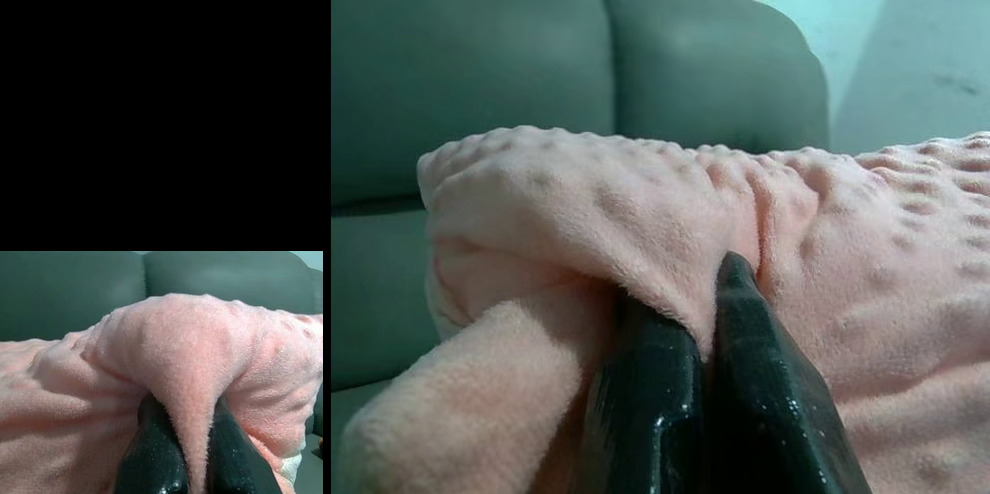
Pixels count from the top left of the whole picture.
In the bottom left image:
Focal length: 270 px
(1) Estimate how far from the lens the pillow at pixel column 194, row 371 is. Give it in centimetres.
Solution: The depth is 7.0 cm.
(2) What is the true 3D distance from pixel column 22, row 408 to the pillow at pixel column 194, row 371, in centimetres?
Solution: Around 7.5 cm, point to point.
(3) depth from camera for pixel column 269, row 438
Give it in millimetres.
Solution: Its depth is about 109 mm.
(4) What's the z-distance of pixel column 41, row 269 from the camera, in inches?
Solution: That's 30.4 in.
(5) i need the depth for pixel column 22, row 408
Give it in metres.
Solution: Close to 0.106 m.
